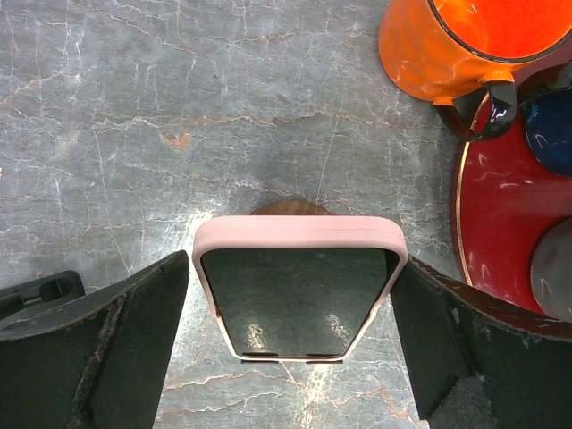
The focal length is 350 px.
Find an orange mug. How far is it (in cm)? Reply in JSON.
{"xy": [443, 48], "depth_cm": 17.9}
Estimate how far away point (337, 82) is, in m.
0.249
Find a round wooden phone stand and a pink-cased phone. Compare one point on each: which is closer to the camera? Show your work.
Round wooden phone stand: pixel (290, 207), depth: about 24.4 cm
Pink-cased phone: pixel (251, 232), depth: about 11.2 cm
Depths: 11.2 < 24.4
Answer: pink-cased phone
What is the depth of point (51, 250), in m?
0.243
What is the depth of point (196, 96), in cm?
24.4
